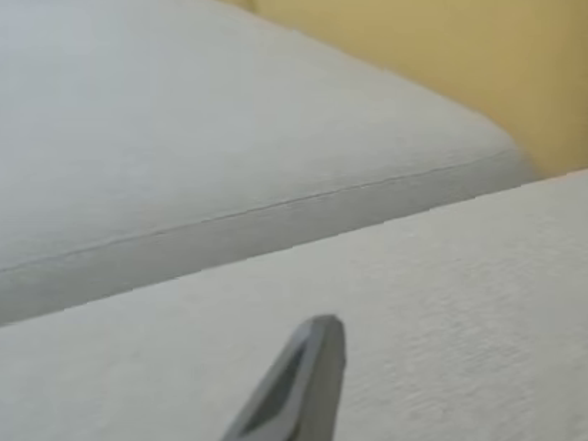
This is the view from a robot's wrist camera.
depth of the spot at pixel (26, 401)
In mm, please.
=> 296 millimetres
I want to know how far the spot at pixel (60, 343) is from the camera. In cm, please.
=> 34 centimetres
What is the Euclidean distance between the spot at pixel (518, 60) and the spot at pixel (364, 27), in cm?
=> 39 centimetres
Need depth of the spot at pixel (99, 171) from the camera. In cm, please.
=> 59 centimetres
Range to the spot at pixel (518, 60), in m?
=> 0.70 metres
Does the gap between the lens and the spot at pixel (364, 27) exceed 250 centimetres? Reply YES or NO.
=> NO
